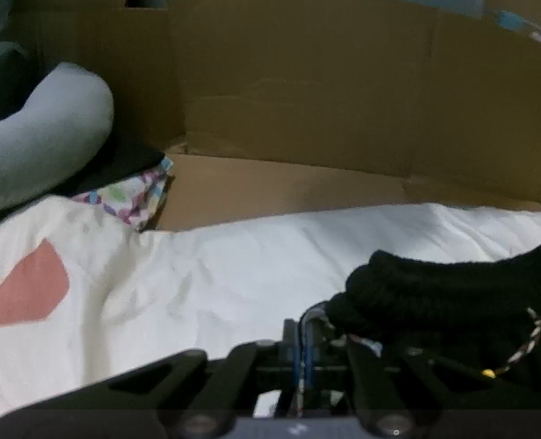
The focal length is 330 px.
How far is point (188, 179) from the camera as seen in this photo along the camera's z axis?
404 mm

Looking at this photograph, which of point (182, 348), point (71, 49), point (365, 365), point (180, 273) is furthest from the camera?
point (71, 49)

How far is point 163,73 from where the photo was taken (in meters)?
0.369

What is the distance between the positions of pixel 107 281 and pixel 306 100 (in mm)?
289

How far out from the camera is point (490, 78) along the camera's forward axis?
28.4 centimetres

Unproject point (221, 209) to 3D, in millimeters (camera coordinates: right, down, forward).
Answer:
(-54, -11, 359)

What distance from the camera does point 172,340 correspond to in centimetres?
20.6

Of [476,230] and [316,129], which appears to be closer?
[476,230]

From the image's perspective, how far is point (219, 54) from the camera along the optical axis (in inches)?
13.74

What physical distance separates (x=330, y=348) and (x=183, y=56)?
0.373 m

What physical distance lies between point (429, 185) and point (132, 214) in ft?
1.159

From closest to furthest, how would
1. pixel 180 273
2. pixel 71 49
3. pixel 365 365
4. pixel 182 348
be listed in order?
pixel 365 365 → pixel 182 348 → pixel 180 273 → pixel 71 49

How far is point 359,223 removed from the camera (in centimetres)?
28.7

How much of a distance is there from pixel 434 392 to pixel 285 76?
1.185 feet

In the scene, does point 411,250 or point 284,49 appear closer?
point 411,250

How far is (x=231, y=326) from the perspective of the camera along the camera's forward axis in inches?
8.53

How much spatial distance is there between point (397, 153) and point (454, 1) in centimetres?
22.0

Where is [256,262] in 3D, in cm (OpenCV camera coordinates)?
(-1.1, 3.4, 26.0)

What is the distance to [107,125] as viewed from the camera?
307 millimetres

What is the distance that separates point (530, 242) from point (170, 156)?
0.470 m

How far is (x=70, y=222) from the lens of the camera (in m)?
0.237

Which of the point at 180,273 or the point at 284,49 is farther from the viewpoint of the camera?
the point at 284,49

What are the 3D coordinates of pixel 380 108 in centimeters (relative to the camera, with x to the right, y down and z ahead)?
(12.6, -13.2, 35.2)
